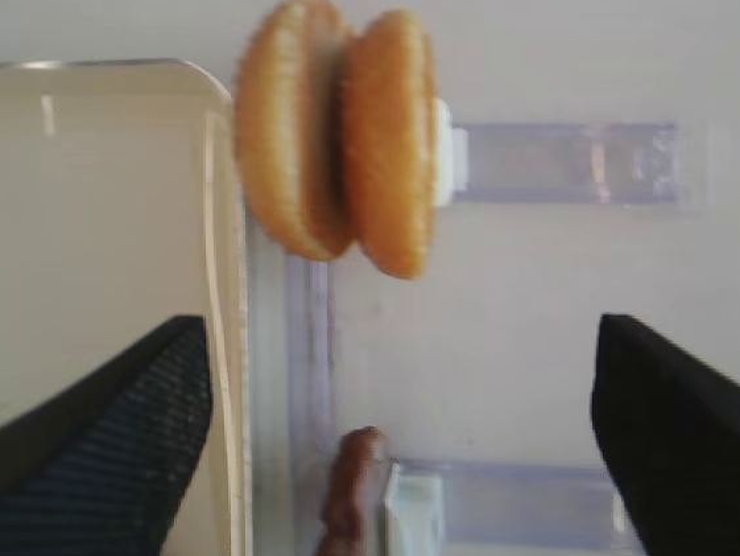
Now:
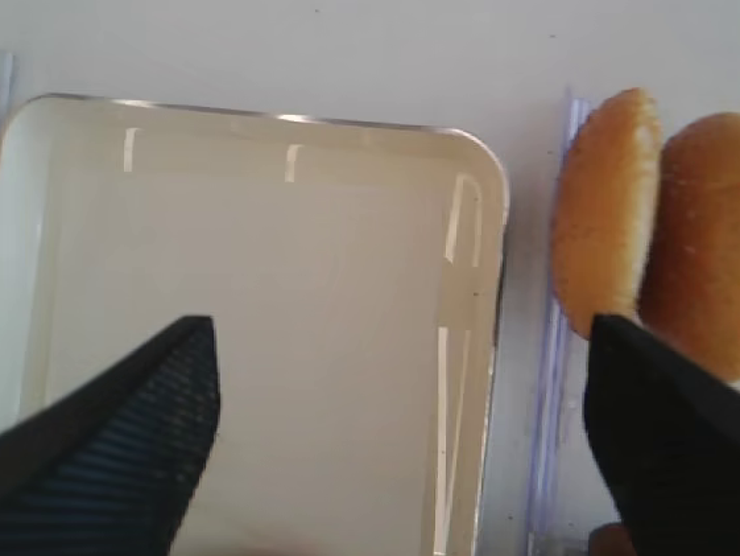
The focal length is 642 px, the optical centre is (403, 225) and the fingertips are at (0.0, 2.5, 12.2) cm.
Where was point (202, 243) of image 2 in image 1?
out of view
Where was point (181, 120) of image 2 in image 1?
out of view
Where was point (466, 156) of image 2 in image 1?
[202, 88]
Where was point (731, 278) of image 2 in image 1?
[379, 172]
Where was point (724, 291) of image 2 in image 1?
[376, 186]
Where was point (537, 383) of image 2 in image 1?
[305, 310]
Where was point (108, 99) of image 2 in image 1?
out of view
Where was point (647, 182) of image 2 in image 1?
[286, 86]
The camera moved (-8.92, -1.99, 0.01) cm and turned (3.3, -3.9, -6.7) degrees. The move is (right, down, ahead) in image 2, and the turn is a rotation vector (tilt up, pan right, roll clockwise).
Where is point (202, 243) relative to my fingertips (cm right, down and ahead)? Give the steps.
In image 1: out of view, so can't triangulate
Depth ~ 32.1 cm
Right of the camera = (x - centre x) * depth / focal length = (202 - 403) * 32.1 / 642 = -10.1 cm
Down from the camera = (y - centre y) * depth / focal length = (243 - 225) * 32.1 / 642 = 0.9 cm
From the fingertips = (right, down, depth) - fingertips = (-10.1, 0.9, 32.1) - (0.0, 2.5, 12.2) = (-10.1, -1.6, 19.9) cm
If I closed now, would that point be between the fingertips? no
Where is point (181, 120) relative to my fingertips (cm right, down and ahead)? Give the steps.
In image 1: out of view, so can't triangulate
Depth ~ 32.1 cm
Right of the camera = (x - centre x) * depth / focal length = (181 - 403) * 32.1 / 642 = -11.1 cm
Down from the camera = (y - centre y) * depth / focal length = (120 - 225) * 32.1 / 642 = -5.2 cm
From the fingertips = (right, down, depth) - fingertips = (-11.1, -5.2, 32.1) - (0.0, 2.5, 12.2) = (-11.1, -7.7, 19.9) cm
If I closed now, would that point be between the fingertips? no
